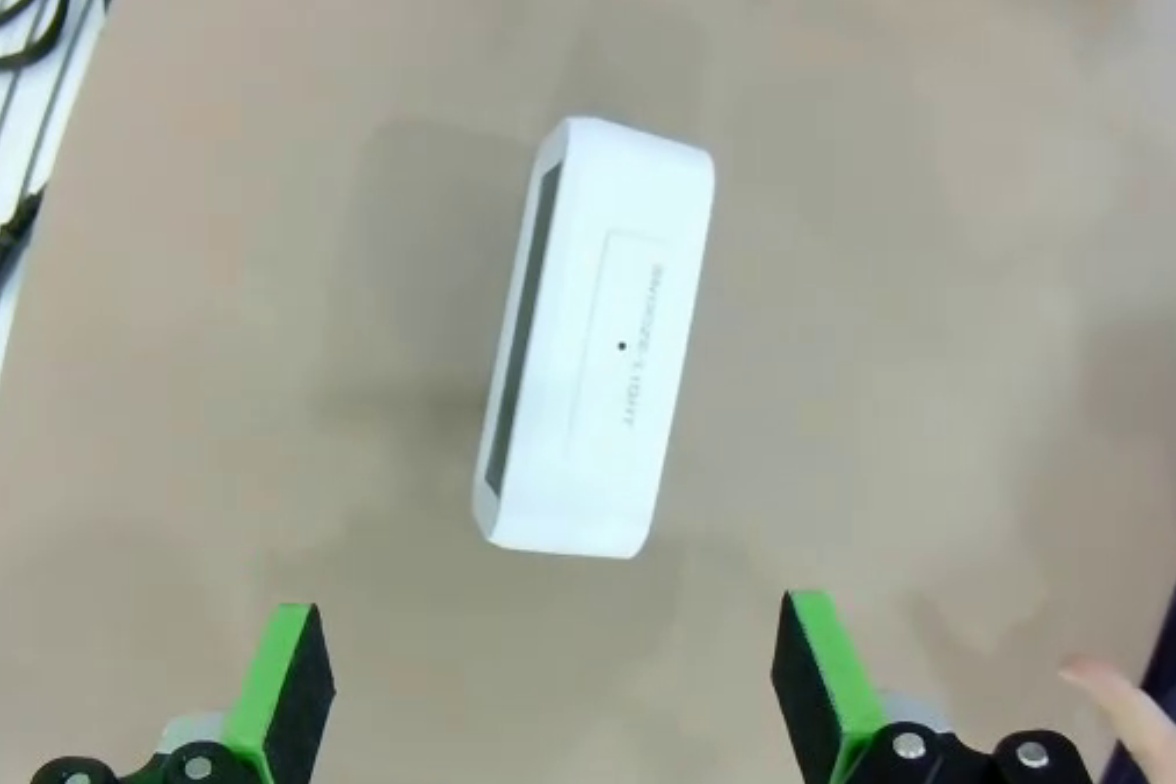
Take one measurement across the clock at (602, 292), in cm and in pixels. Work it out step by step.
Physical size ≈ 13.0 cm
Edge pixels: (554, 553), (633, 131)
Size in pixels = sqrt((633 - 554)^2 + (553 - 131)^2) = 429 px
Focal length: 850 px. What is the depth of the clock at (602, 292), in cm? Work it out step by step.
Distance from the camera = focal length * physical size / size in pixels = 850 * 13.0 / 429 = 25.8 cm
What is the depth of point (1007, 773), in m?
0.085
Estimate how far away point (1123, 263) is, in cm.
35.6
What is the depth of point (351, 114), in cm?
29.9
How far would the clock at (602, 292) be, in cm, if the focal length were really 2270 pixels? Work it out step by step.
Distance from the camera = focal length * physical size / size in pixels = 2270 * 13.0 / 429 = 68.8 cm
